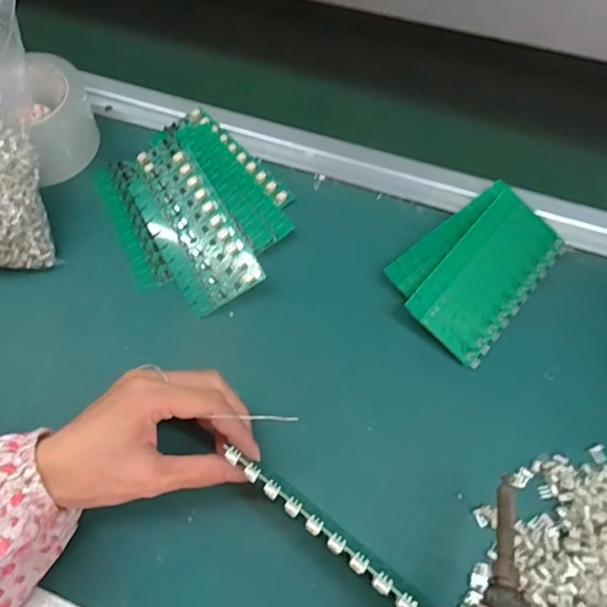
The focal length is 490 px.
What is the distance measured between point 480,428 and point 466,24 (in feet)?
1.323

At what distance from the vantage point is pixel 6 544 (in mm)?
242

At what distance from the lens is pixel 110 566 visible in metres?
0.298

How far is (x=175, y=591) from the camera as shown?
29.9 cm

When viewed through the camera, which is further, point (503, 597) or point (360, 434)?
point (360, 434)

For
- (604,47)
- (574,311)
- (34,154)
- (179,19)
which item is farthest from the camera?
(179,19)

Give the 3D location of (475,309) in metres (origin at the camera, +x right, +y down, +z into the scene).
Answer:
(0.125, 0.003, 0.390)

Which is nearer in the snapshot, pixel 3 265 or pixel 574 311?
pixel 3 265

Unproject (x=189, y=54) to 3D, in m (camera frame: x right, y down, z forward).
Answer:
(-0.151, -0.326, 0.611)

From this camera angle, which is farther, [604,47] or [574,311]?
[604,47]

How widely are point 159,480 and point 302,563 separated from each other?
0.107 m

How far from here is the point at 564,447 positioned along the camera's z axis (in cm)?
36.5

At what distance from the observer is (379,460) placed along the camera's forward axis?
0.361 meters

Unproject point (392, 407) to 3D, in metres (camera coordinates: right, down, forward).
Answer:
(0.060, 0.073, 0.369)

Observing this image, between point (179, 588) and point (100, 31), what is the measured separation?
0.576 m

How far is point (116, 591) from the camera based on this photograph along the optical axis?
0.293 m

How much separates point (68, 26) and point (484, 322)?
537 mm

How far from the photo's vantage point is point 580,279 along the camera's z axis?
0.423 meters

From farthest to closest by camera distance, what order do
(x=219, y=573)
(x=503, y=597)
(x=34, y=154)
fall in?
1. (x=34, y=154)
2. (x=219, y=573)
3. (x=503, y=597)

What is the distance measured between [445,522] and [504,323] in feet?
0.493

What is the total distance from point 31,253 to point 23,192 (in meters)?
0.048

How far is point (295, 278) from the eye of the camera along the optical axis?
0.389 meters

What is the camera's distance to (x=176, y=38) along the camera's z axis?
594mm
